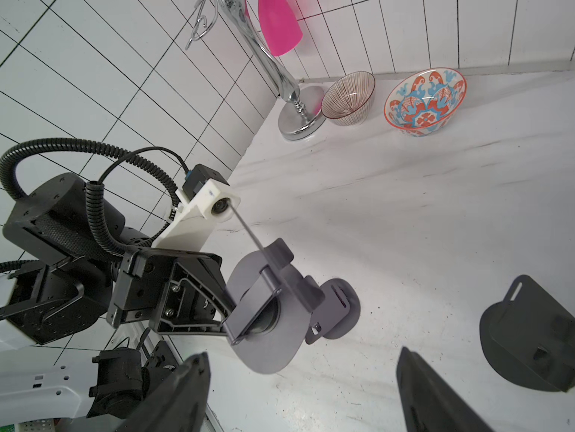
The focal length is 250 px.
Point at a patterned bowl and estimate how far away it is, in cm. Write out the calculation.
Pixel: (346, 102)
Edge pixels: (338, 124), (359, 71)
Apparent size = sqrt((359 - 338)**2 + (124 - 71)**2) = 57 px
True size ~ 12.4 cm
Distance = focal length * true size / apparent size = 250 * 12.4 / 57 = 54.4 cm
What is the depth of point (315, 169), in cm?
55.4
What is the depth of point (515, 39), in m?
0.40
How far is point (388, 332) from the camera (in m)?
0.35
